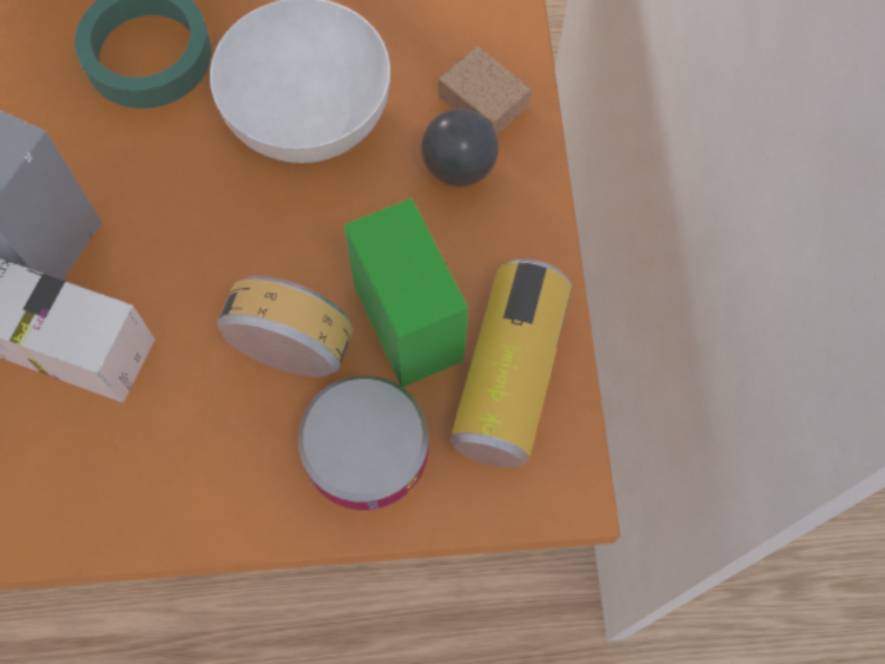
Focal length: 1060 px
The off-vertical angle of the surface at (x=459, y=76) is 90 degrees.
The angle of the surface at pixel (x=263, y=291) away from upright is 74 degrees.
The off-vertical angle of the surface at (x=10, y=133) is 90 degrees.
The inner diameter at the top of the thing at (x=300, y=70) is 13 centimeters.
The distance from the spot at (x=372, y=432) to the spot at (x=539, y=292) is 14 centimeters.
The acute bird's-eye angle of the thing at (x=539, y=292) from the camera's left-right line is 75 degrees.
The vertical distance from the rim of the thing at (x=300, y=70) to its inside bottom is 5 centimeters.
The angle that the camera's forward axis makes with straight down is 22 degrees.
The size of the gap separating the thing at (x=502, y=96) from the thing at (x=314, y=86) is 4 centimeters.
